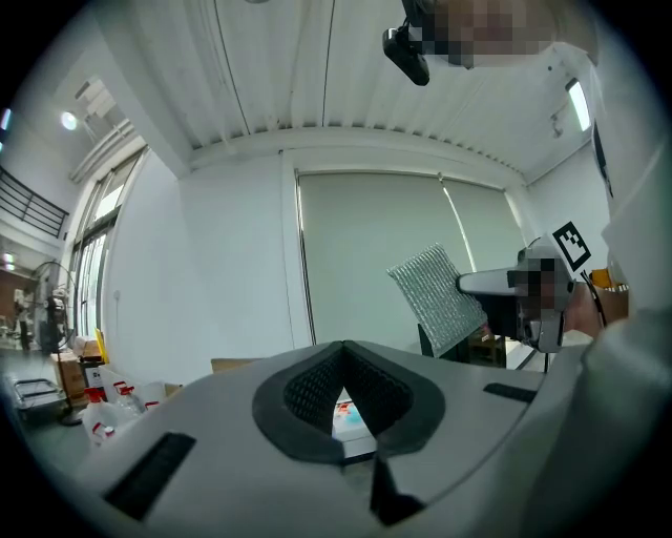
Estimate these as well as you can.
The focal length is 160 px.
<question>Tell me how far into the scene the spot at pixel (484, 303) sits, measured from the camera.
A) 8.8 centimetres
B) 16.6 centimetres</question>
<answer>B) 16.6 centimetres</answer>
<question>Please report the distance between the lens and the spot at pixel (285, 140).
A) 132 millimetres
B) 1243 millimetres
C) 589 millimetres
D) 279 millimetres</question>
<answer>B) 1243 millimetres</answer>
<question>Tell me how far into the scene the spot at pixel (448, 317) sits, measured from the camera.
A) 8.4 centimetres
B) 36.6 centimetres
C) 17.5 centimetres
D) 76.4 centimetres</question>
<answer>C) 17.5 centimetres</answer>
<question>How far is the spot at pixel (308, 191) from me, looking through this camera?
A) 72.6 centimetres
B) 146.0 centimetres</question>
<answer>B) 146.0 centimetres</answer>
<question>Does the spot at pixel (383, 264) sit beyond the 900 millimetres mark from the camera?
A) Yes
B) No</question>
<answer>A) Yes</answer>
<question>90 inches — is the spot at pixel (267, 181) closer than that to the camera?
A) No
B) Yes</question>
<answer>B) Yes</answer>
